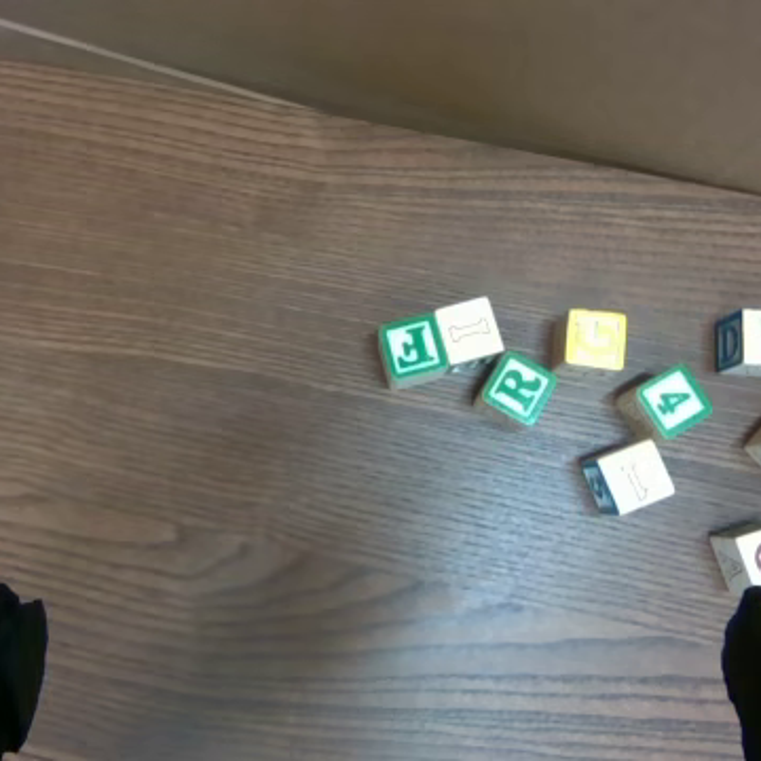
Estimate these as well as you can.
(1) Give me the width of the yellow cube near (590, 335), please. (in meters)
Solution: ~0.035 meters
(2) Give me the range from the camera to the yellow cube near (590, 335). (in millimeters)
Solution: ~356 millimeters
